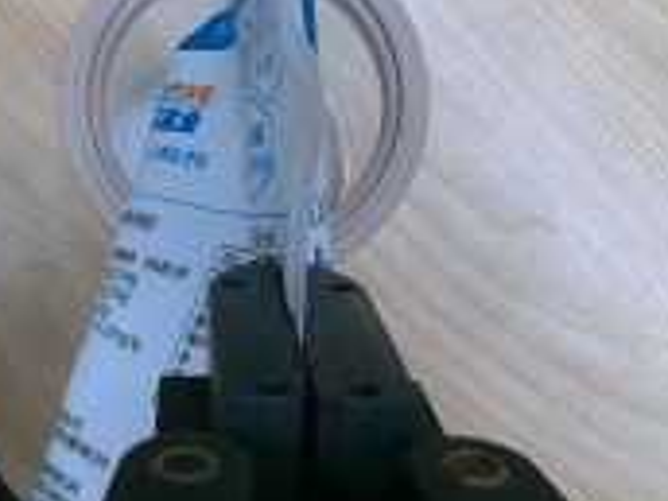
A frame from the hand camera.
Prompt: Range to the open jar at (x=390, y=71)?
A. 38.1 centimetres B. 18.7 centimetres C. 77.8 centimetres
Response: B

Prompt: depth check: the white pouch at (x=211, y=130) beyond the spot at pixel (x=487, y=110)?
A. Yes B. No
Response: B

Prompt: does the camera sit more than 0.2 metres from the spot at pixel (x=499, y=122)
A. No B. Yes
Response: B

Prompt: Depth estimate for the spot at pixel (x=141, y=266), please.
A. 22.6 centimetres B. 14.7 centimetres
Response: B

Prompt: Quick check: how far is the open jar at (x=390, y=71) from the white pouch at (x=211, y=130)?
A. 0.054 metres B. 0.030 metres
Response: A

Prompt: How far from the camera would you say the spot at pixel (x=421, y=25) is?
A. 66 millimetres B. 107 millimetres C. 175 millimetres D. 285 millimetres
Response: D

